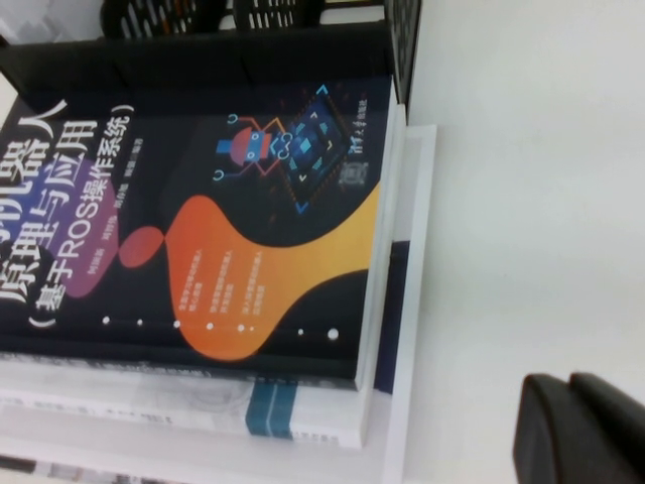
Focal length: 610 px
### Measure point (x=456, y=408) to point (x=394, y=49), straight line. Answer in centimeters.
18.8cm

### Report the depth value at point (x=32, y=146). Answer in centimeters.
37.1cm

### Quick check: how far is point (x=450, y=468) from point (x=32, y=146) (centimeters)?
29.8cm

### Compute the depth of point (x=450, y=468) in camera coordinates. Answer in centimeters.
28.1cm

